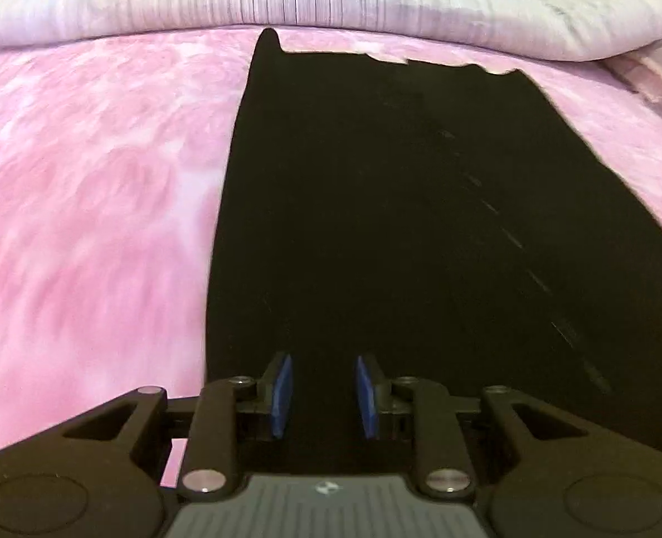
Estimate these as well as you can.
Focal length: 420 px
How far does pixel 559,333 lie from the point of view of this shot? approx. 21.6 cm
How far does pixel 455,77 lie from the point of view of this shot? approx. 50.8 cm
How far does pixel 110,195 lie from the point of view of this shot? approx. 29.2 cm
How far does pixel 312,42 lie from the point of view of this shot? approx. 56.4 cm
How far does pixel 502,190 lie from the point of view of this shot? approx. 32.8 cm
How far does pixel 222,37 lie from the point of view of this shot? approx. 55.8 cm
